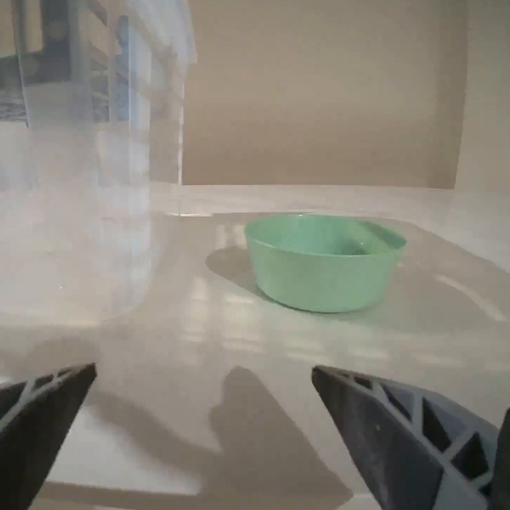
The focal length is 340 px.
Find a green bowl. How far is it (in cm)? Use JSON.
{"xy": [312, 262], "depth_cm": 20.9}
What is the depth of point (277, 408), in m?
0.15
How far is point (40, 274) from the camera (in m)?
0.21
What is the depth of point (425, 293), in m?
0.26
